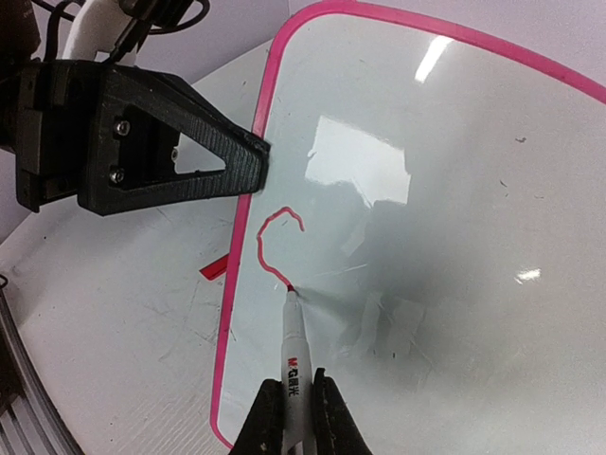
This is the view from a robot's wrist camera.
Is the white marker higher or lower than the gripper's aim point in the wrist camera, and by what distance, in millimetres?

3 millimeters up.

Is the whiteboard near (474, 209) higher or lower than the gripper's aim point in the wrist camera, and by what distance?
[A] 45 millimeters down
[B] 45 millimeters up

B

Is the whiteboard on the gripper's right or left side?
[A] right
[B] left

A

Give the horizontal offset in the image from the fingertips to the white marker. In millimetres, please.

3 millimeters to the left.

How far must the end effector move forward until its tips are level with the white marker, in millimetres?

16 millimeters.

How far in front of the end effector tip, along its axis, is the whiteboard?
[A] 38 millimeters
[B] 72 millimeters

A

